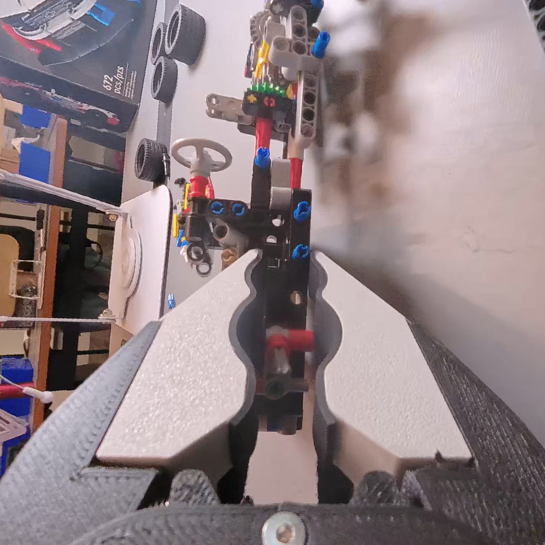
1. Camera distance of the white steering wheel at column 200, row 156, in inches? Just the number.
5.6
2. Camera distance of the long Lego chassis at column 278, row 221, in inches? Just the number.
6.0
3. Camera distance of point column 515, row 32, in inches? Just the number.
4.8
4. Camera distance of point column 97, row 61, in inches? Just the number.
18.6
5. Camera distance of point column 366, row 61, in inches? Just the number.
6.9
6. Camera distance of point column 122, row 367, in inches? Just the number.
3.2
